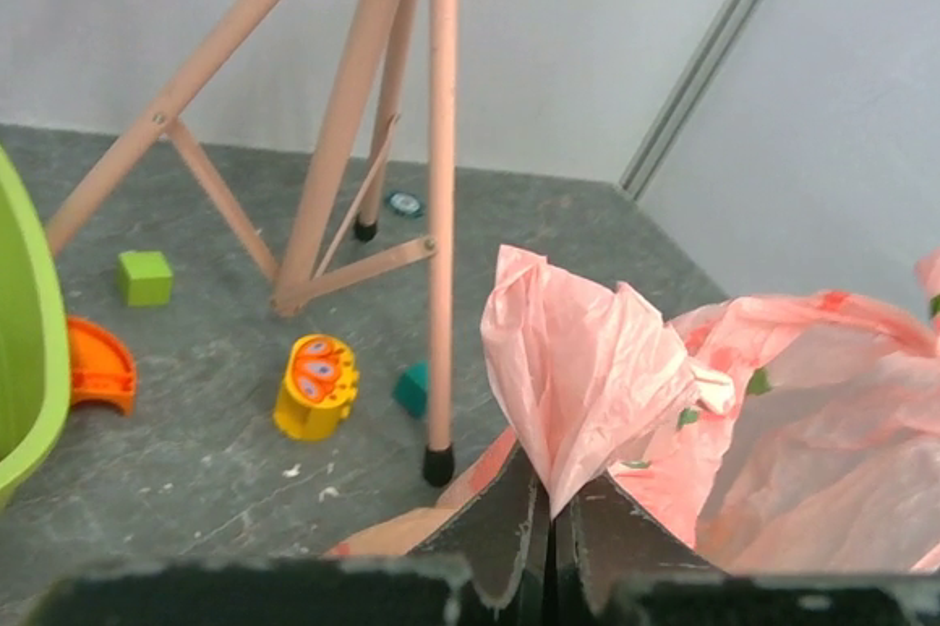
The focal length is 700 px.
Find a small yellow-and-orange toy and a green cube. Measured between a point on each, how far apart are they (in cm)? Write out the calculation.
Small yellow-and-orange toy: pixel (318, 391), depth ≈ 41.9 cm
Green cube: pixel (146, 273), depth ≈ 43.3 cm
Difference across the image ≈ 13.4 cm
Depth difference = 43.3 - 41.9 = 1.4 cm
Total distance = √(difference across the image² + depth difference²) = √(13.4² + 1.4²) = 13.5 cm
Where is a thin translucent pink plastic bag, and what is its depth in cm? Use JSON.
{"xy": [905, 477], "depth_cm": 30.3}
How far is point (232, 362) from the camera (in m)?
0.446
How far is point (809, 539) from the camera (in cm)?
31.4
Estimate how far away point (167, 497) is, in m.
0.362
